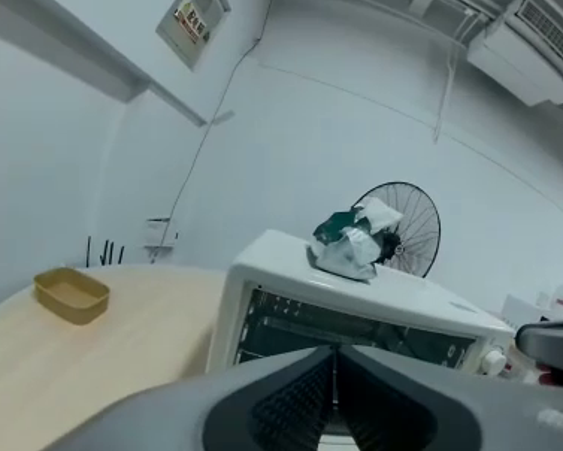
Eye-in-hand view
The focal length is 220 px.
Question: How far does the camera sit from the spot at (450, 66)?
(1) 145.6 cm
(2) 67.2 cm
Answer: 1

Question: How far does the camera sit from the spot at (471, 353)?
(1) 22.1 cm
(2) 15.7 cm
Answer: 1

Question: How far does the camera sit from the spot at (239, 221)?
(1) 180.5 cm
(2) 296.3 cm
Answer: 1

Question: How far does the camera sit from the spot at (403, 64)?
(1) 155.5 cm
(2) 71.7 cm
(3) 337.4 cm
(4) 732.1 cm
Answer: 1

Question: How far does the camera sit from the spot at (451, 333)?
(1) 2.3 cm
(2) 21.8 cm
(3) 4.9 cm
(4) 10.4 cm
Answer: 2

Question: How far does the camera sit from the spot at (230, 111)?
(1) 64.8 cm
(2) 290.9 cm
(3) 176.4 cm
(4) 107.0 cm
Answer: 3

